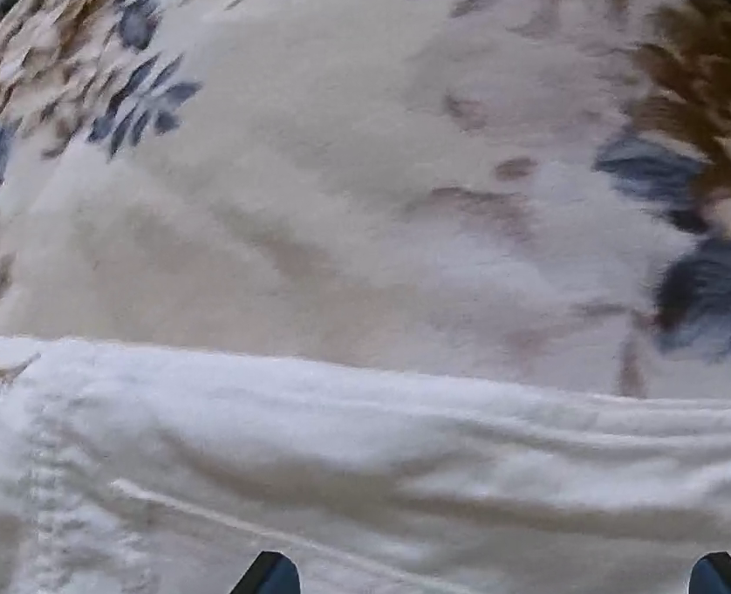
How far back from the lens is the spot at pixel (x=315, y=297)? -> Close to 17.6 cm.
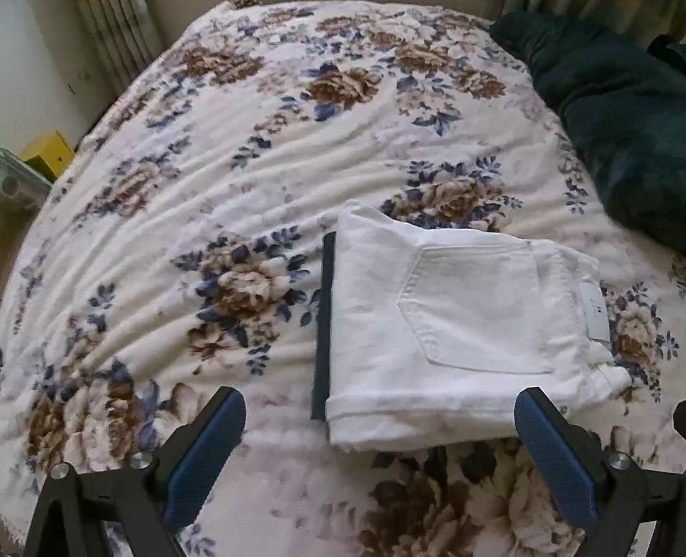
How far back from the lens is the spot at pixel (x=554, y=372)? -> Close to 23.5 cm.
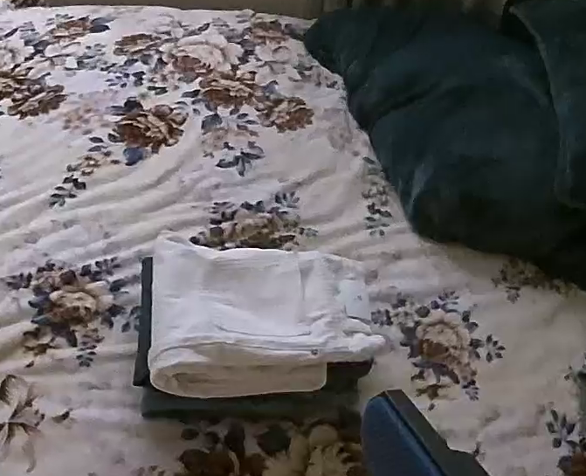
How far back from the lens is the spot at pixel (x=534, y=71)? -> Close to 102.2 cm.
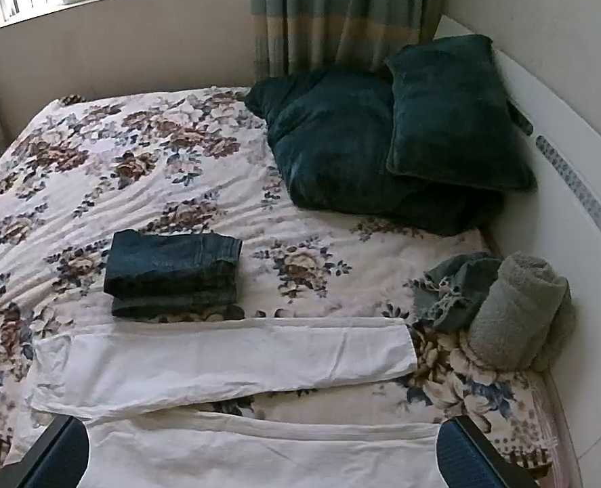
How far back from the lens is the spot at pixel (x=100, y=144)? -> Close to 141.7 cm.
